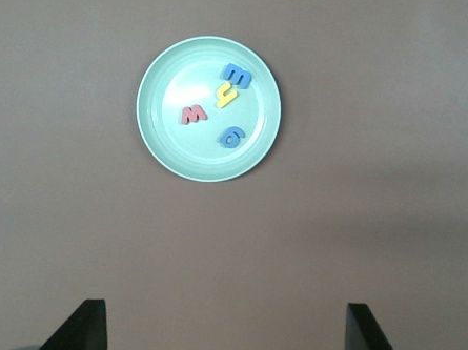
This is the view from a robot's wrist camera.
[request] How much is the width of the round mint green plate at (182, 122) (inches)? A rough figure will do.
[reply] 8in or so.
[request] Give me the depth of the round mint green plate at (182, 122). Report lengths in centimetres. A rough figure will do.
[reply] The round mint green plate at (182, 122) sits about 58cm away.
